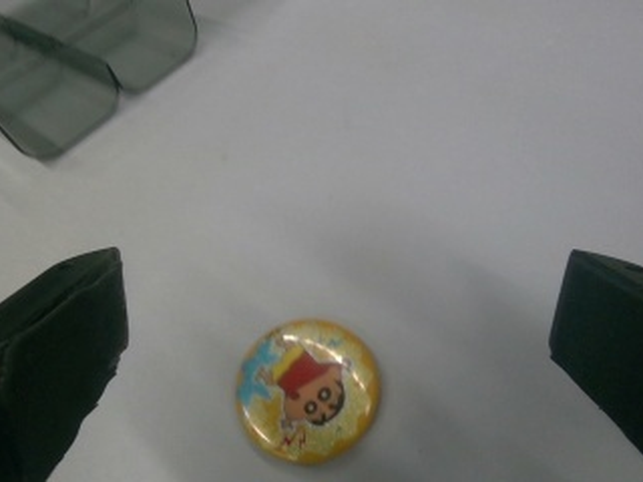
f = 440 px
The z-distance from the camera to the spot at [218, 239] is 17.7 centimetres.
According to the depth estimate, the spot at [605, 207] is 16.8 centimetres from the camera.
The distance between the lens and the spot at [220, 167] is 20.2 centimetres.
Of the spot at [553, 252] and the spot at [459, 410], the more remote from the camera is the spot at [553, 252].
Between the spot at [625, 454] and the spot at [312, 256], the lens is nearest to the spot at [625, 454].
